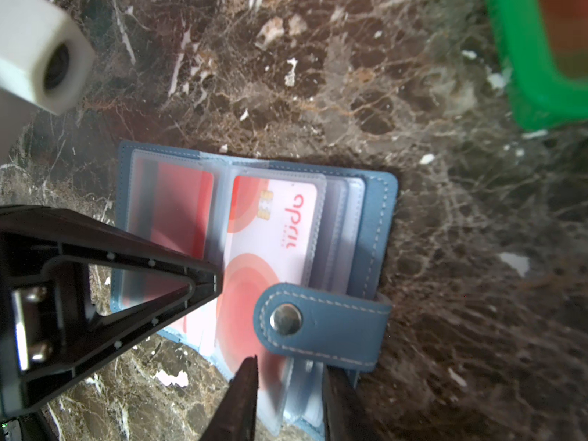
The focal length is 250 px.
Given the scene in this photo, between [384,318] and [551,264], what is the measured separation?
51mm

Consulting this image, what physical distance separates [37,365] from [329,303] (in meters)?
0.098

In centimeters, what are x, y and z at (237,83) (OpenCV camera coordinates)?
(-3.1, -7.0, 13.6)

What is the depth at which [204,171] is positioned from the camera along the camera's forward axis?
0.143 meters

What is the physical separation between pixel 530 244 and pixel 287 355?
0.274 ft

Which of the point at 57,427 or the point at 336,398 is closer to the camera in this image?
the point at 336,398

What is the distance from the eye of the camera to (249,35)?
0.134 meters

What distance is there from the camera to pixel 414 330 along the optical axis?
91mm

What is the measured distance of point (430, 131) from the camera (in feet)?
0.305

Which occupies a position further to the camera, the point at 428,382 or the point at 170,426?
the point at 170,426

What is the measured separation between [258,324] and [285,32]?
125 millimetres

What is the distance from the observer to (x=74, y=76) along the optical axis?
8.4 cm

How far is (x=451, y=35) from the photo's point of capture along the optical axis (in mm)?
91

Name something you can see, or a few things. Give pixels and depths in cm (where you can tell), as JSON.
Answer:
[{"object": "credit card", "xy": [261, 236], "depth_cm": 11.5}, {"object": "red card", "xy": [179, 206]}]

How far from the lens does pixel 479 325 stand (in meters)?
0.083

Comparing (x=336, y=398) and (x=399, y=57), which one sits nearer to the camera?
(x=336, y=398)

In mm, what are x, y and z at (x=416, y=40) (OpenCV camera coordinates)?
(46, -63, 97)

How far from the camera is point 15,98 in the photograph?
73 mm
